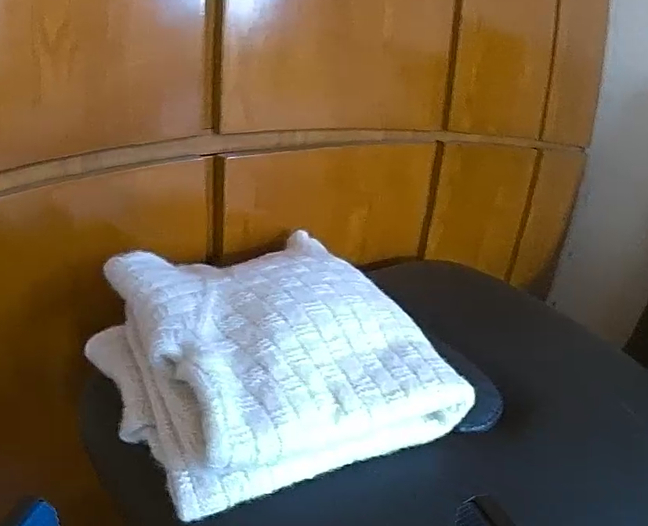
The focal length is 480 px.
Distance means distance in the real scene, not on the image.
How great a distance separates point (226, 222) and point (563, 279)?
111.1cm

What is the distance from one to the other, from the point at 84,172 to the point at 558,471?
0.46 m

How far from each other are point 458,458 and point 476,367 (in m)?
0.11

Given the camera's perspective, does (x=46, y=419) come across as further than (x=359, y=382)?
Yes

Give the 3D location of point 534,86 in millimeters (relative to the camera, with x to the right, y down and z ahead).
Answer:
(411, -356, 830)

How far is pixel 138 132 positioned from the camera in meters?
0.40

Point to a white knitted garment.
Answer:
(277, 372)

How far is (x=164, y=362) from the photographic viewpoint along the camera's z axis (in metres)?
0.31

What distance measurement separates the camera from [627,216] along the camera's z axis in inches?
43.31

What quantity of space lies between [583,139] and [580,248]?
1.007 feet

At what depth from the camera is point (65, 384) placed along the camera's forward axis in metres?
0.43

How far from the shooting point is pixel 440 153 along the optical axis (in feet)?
2.31

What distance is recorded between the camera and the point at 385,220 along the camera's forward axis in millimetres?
678

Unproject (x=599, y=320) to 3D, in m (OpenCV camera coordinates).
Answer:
(0.782, 0.119, 1.195)

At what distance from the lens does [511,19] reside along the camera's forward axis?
71.4cm

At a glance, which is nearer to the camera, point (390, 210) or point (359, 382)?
point (359, 382)

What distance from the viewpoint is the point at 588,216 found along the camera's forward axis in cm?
119.1

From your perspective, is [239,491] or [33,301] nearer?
[239,491]
